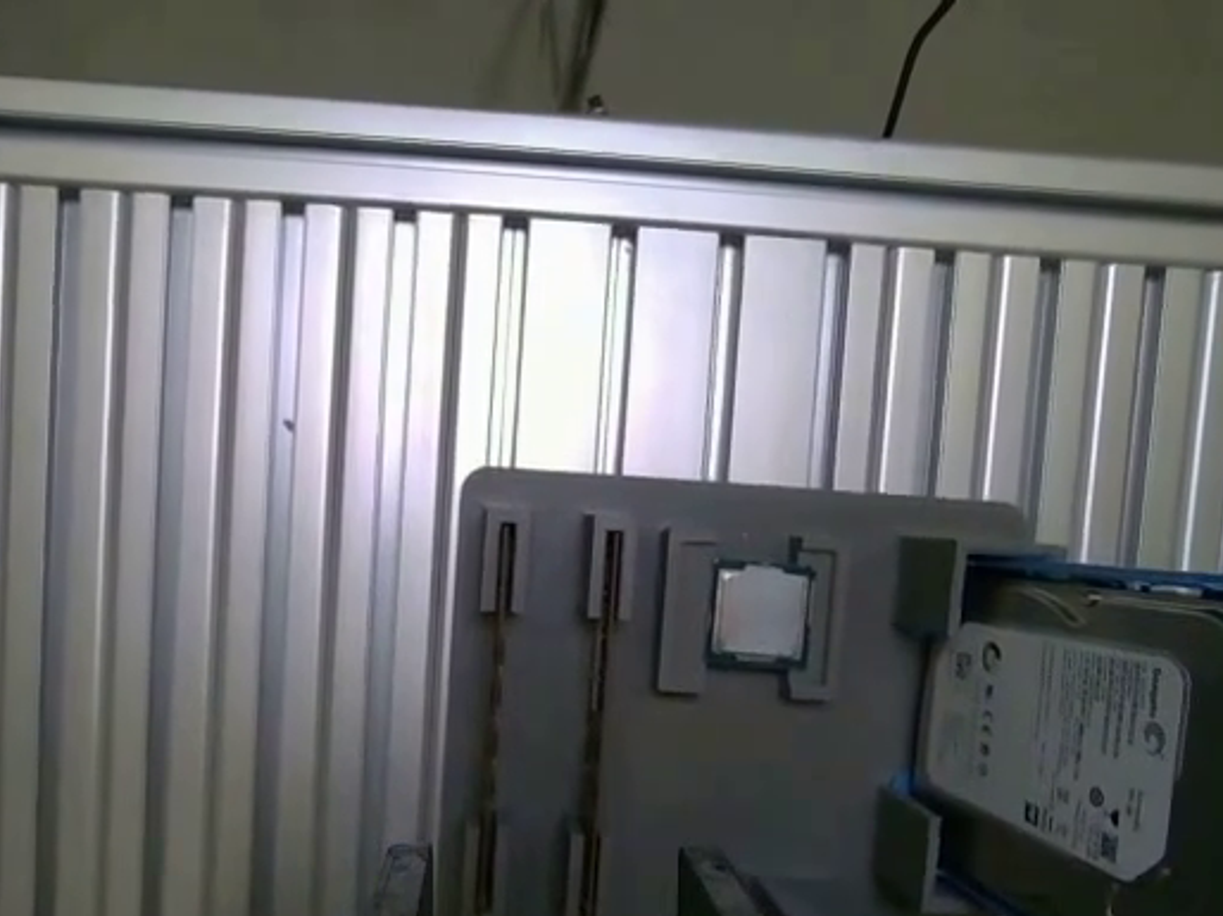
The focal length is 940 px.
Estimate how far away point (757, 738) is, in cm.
34.3
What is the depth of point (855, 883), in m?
0.347
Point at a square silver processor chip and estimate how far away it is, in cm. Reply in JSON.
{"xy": [760, 607], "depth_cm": 32.9}
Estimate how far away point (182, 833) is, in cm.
34.6
